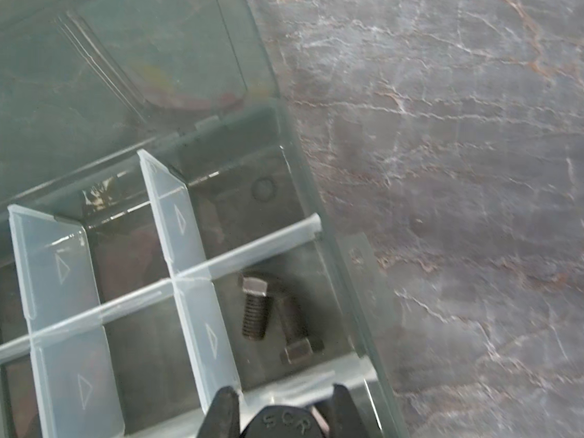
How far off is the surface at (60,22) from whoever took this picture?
26.4 centimeters.
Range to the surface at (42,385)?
15.7 centimeters.
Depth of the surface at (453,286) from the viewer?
19.9 centimeters.
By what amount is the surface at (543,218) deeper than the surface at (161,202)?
3.0 centimeters.
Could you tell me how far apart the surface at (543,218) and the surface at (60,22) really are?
35.8 centimeters.
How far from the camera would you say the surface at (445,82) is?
22.2 centimeters.
